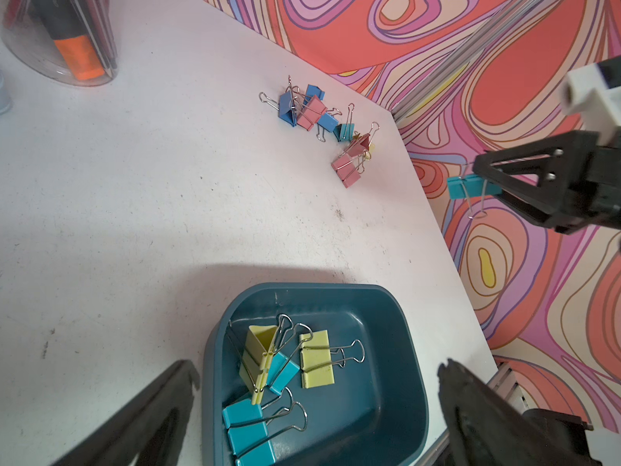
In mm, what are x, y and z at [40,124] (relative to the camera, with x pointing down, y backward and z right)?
(-88, -229, -235)

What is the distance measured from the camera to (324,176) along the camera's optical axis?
46.1 centimetres

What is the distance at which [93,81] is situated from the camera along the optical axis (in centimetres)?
26.7

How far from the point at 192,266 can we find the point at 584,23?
2.859ft

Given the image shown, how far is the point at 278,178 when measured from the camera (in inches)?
15.23

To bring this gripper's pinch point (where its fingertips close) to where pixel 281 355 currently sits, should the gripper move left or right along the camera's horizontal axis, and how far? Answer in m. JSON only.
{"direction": "left", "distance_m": 0.030}

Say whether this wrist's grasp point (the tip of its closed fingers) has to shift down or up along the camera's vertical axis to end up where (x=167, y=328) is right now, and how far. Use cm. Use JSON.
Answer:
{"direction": "down", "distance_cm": 2.8}

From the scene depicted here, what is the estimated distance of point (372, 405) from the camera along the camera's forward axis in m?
0.328

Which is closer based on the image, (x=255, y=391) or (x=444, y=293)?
(x=255, y=391)

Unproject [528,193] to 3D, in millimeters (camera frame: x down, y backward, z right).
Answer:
(-34, -234, 199)

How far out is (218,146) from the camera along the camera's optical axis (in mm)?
341

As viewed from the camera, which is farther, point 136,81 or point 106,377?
point 136,81

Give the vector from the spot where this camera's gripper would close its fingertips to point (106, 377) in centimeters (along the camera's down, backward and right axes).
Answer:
(5.0, -9.8, -15.1)

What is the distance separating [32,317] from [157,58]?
0.305m

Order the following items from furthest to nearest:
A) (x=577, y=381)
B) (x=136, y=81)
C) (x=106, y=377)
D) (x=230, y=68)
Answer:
(x=577, y=381), (x=230, y=68), (x=136, y=81), (x=106, y=377)

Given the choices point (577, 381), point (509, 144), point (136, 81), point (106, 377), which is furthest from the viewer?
point (509, 144)

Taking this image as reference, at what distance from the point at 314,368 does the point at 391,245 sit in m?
0.294

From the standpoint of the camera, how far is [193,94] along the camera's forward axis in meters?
0.350

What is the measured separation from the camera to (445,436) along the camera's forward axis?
397mm

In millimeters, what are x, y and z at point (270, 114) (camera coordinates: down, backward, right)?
(-187, -437, -67)

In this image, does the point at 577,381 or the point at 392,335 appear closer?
the point at 392,335

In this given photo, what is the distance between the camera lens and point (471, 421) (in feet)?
0.251

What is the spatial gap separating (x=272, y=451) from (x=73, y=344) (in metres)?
0.170

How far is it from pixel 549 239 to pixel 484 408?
69.8cm

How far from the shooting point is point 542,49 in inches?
23.13

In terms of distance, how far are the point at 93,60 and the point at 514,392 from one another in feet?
2.953

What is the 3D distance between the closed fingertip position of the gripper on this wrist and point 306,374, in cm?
20.8
